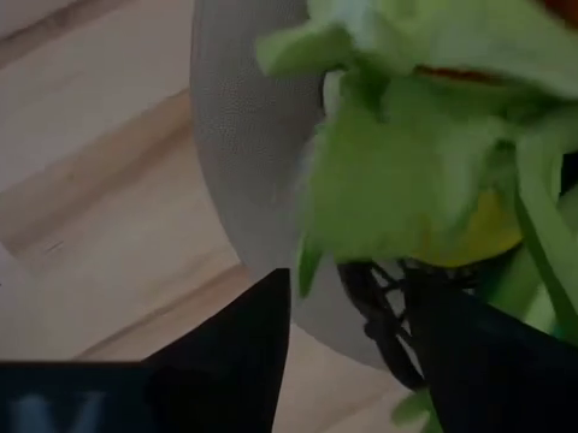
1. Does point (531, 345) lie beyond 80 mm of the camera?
No.
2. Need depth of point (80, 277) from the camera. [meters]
0.213
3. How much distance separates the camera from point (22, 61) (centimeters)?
18.2
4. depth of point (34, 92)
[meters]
0.186
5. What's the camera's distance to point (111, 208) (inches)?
8.1
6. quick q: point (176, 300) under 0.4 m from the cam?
Yes.
